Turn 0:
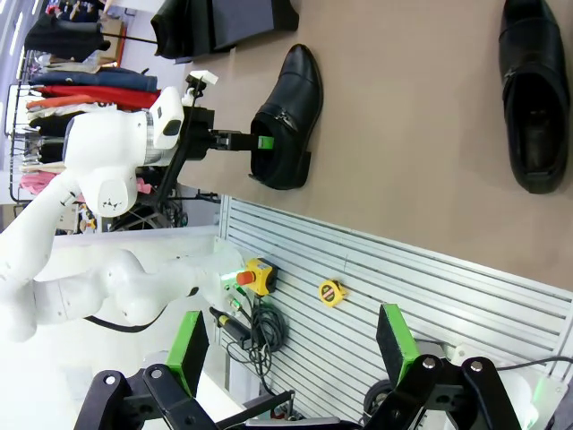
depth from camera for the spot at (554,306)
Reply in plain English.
Estimated at 0.388 m.
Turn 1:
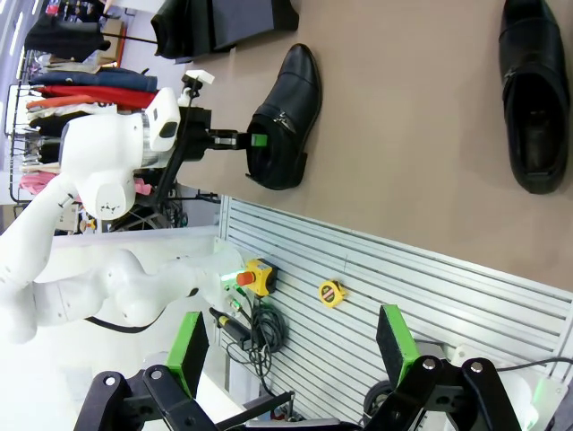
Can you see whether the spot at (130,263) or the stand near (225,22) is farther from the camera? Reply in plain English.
Farther: the spot at (130,263)
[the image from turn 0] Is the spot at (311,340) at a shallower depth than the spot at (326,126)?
no
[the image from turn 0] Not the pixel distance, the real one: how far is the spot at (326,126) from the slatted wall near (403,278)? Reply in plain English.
approx 0.327 m
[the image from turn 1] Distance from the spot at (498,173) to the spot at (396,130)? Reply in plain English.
roughly 0.166 m
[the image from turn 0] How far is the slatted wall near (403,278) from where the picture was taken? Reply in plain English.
Estimated at 0.610 m.
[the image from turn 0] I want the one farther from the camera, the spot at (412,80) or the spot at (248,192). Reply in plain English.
It would be the spot at (248,192).
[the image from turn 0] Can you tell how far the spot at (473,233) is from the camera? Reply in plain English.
The depth is 0.383 m.
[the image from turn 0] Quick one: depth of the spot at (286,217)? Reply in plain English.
Looks like 0.850 m.
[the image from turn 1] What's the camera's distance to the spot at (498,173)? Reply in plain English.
0.352 m or so.
